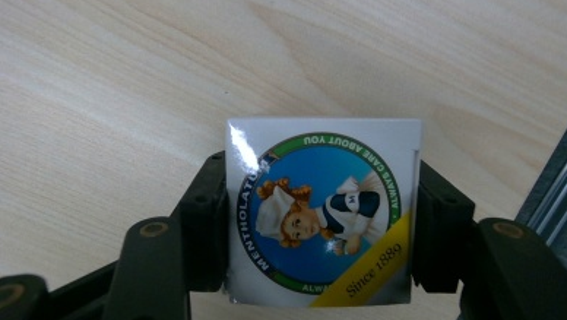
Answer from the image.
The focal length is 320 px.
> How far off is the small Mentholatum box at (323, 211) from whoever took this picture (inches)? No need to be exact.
3 inches
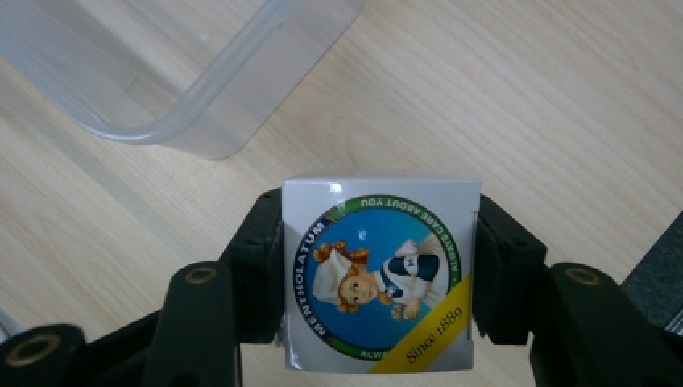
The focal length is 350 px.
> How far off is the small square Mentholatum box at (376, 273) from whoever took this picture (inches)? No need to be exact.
3 inches
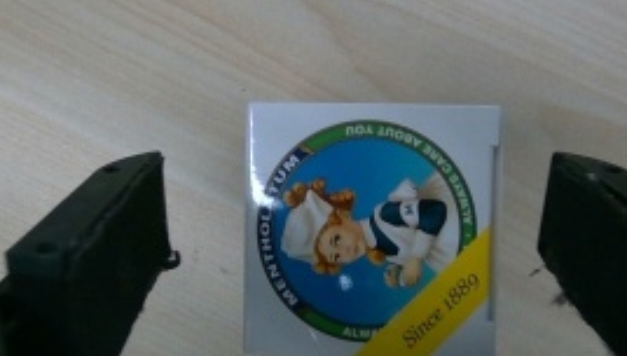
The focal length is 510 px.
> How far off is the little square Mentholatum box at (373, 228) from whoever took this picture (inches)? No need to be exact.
4 inches
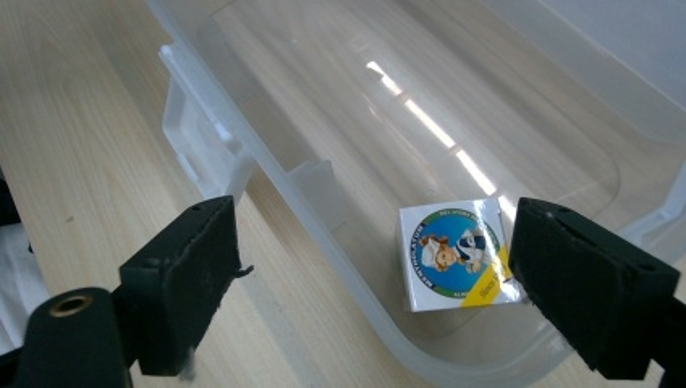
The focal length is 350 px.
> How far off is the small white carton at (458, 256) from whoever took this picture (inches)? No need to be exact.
6 inches
